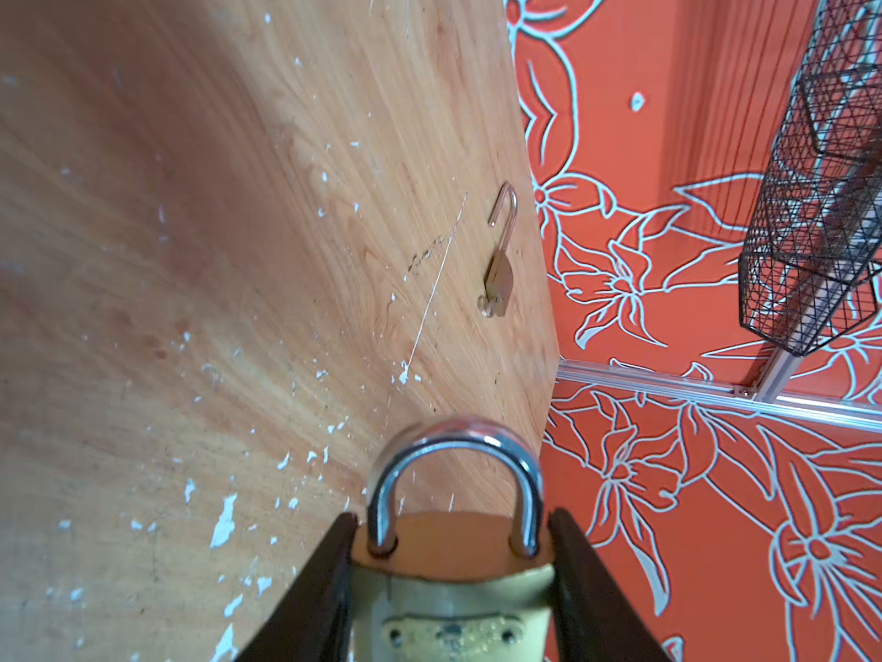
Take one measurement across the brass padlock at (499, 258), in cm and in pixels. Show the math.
Physical size ≈ 15.3 cm
Edges: (492, 316), (509, 184)
Size in pixels = √((509 − 492)² + (316 − 184)²) = 133 px
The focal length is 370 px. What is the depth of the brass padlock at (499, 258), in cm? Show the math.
Distance from the camera = focal length × physical size / size in pixels = 370 × 15.3 / 133 = 42.6 cm
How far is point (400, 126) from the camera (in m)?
0.25
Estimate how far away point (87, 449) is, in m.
0.12
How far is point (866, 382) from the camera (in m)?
0.64
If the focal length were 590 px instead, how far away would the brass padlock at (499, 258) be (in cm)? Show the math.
Distance from the camera = focal length × physical size / size in pixels = 590 × 15.3 / 133 = 67.9 cm
